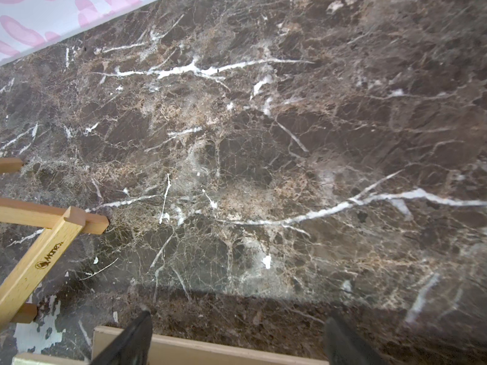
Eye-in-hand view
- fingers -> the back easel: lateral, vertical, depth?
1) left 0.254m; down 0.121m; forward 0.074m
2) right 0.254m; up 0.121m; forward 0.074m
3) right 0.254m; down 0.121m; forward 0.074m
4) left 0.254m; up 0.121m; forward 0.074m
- 1) left 0.254m; down 0.121m; forward 0.074m
